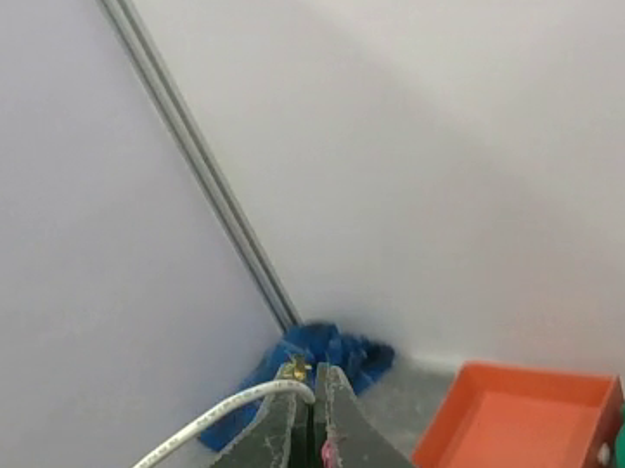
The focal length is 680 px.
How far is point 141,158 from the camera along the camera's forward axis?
956 mm

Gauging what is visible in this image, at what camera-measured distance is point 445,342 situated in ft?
3.18

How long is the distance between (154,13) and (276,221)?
32.9 cm

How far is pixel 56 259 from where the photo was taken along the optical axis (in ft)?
2.83

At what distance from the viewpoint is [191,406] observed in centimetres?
101.6

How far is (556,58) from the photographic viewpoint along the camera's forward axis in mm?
638

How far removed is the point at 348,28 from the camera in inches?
29.48

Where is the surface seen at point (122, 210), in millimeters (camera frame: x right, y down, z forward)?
(-260, -31, 934)

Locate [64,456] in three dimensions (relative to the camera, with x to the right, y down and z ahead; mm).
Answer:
(-324, 291, 867)

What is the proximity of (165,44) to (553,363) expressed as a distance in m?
0.67

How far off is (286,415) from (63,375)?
0.83 metres

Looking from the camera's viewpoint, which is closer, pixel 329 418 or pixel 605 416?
pixel 329 418

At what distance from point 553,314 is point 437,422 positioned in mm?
195

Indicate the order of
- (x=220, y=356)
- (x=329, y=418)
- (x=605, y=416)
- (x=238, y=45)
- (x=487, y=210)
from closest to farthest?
(x=329, y=418) → (x=605, y=416) → (x=487, y=210) → (x=238, y=45) → (x=220, y=356)

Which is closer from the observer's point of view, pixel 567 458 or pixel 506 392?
pixel 567 458

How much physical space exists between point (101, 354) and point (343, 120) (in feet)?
1.46

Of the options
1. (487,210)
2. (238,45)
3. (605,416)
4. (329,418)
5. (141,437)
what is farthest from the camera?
(141,437)

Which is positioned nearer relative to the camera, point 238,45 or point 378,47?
point 378,47

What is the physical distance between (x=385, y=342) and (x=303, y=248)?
195 mm

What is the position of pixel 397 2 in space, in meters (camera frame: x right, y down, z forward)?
(0.086, -0.232, 0.698)

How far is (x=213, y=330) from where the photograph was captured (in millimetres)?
1052

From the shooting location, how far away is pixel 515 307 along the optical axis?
851 mm

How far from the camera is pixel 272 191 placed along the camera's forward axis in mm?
989
